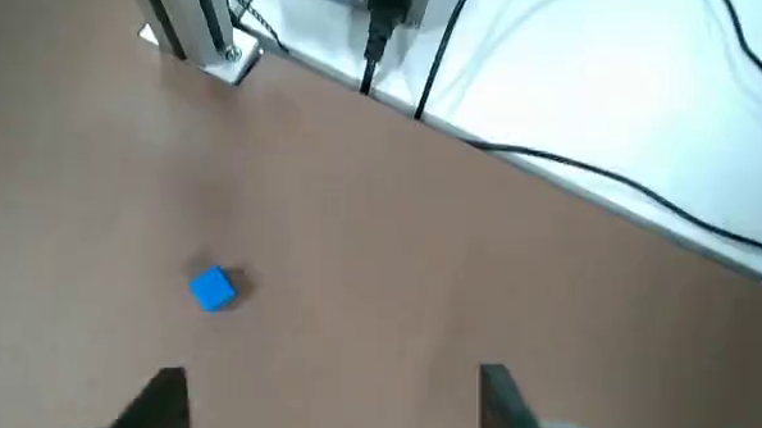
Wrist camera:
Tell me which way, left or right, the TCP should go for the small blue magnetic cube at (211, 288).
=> left
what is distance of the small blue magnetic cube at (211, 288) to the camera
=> 30.4 centimetres
